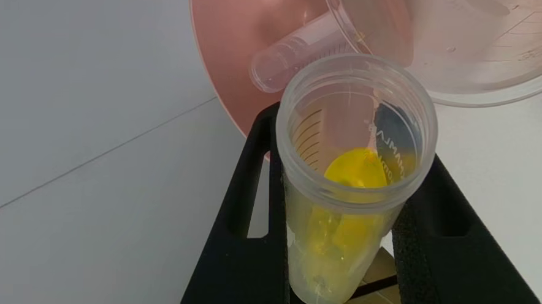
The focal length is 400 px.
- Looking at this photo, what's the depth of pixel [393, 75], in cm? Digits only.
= 9.9
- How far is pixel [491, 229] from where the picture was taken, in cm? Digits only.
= 25.7
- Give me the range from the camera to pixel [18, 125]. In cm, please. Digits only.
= 30.4
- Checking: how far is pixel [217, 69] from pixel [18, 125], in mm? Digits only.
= 156
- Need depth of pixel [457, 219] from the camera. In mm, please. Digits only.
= 81
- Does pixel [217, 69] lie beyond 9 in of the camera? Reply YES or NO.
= YES
